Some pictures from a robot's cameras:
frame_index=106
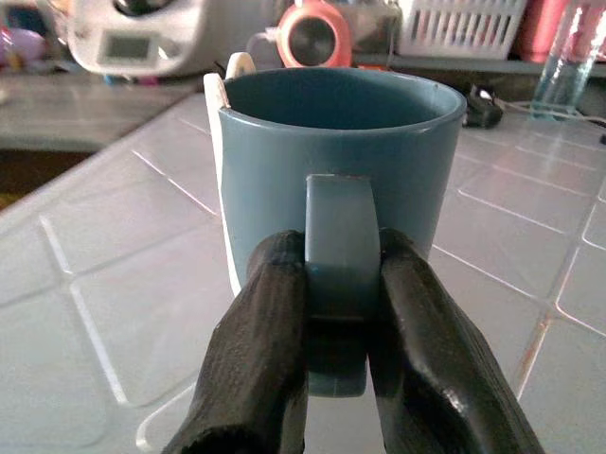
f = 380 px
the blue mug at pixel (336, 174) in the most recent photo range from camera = 0.091 metres
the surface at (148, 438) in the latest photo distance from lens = 0.137 metres
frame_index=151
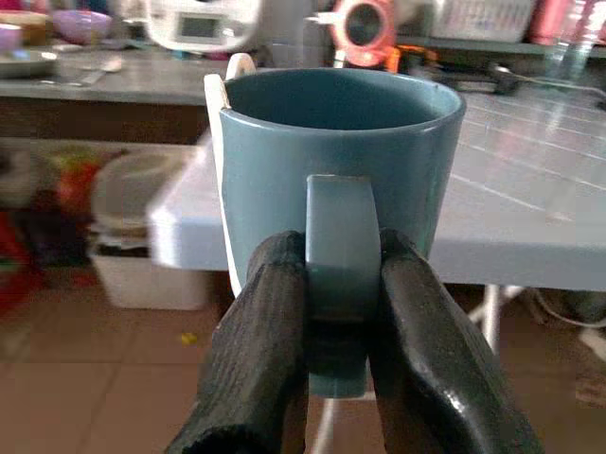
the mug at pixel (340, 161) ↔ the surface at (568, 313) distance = 1.404 metres
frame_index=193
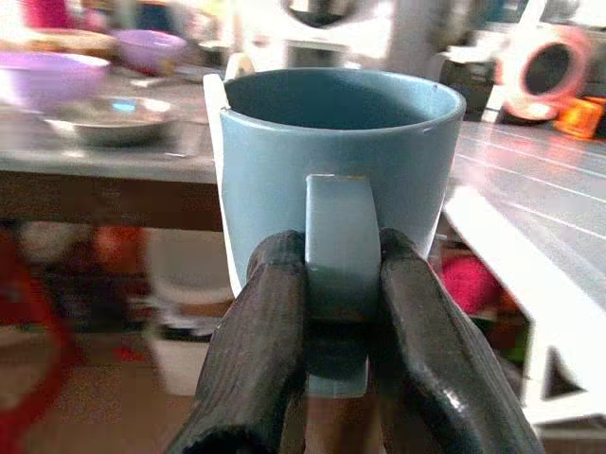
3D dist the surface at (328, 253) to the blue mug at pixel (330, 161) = 0.023 metres
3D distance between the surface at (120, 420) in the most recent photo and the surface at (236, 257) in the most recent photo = 0.967 metres
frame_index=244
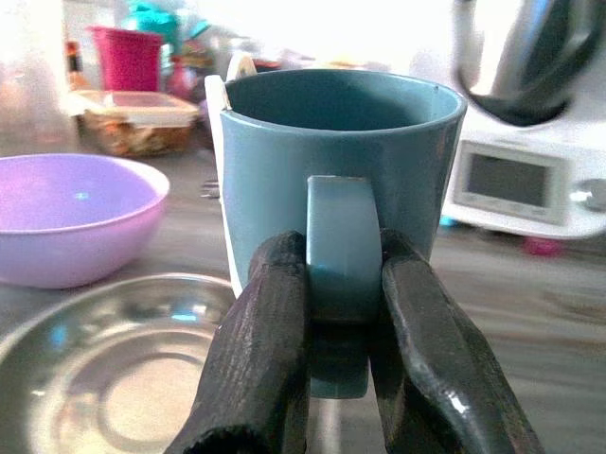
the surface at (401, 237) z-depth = 0.093 metres
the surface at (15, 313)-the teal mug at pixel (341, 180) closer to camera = the teal mug at pixel (341, 180)
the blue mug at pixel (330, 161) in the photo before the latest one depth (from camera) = 0.085 metres
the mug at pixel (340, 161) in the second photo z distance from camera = 0.090 metres
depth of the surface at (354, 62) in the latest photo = 0.634 metres
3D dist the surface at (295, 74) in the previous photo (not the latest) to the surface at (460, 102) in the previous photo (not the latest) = 0.064 metres
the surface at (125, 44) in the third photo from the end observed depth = 1.005 metres
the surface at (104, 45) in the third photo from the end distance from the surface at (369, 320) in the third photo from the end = 1.162 metres
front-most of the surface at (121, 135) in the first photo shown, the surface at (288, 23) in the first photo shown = the surface at (121, 135) in the first photo shown
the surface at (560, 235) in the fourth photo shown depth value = 0.406 metres
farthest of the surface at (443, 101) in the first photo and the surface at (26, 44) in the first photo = the surface at (26, 44) in the first photo
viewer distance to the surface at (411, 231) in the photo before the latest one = 0.110 metres
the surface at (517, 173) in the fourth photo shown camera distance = 0.429 metres
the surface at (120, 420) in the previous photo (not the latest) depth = 0.883 metres
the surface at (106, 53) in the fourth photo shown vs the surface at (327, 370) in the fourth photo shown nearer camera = the surface at (327, 370) in the fourth photo shown
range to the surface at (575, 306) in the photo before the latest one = 0.246 metres
